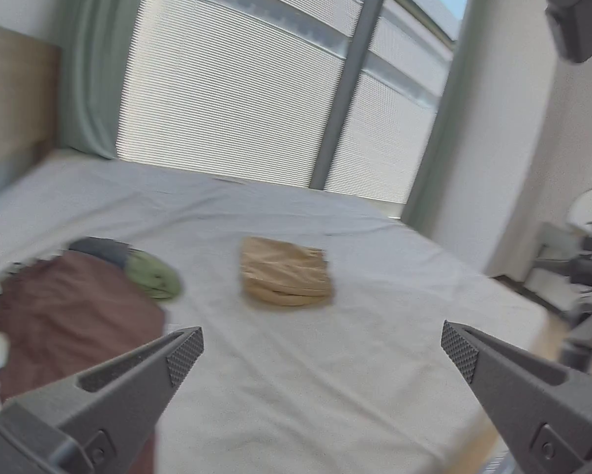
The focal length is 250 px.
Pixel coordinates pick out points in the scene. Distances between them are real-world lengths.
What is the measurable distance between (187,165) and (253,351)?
1242 millimetres

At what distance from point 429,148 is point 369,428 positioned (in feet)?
7.251

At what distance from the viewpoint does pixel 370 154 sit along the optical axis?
6.186 feet

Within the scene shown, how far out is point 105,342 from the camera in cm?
31.3

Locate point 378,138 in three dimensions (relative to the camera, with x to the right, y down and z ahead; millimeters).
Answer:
(654, -771, 1855)

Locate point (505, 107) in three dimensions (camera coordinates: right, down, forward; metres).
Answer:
(1.700, -1.005, 1.494)

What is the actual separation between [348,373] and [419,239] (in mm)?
1111

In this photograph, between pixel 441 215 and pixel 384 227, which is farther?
pixel 441 215

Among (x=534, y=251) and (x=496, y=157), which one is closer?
(x=496, y=157)

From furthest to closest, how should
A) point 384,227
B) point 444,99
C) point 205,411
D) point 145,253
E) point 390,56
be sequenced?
point 444,99, point 390,56, point 384,227, point 145,253, point 205,411

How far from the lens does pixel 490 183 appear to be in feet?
5.567

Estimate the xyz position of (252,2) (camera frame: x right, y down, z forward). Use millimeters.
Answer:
(-272, -1291, 1063)

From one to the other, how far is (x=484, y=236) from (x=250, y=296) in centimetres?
203.6

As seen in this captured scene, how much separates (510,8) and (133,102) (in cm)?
304.9

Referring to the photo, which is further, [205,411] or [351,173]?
[351,173]

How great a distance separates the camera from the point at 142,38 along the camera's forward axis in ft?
3.027

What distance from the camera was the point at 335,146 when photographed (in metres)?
1.655

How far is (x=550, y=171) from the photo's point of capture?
1678 mm

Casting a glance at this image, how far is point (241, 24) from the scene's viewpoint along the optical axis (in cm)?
111.2

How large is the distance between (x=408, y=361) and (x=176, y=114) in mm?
1465

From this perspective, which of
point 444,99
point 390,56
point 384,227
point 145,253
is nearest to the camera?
point 145,253

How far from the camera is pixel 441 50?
5.699 feet

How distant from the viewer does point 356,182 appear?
1958 mm
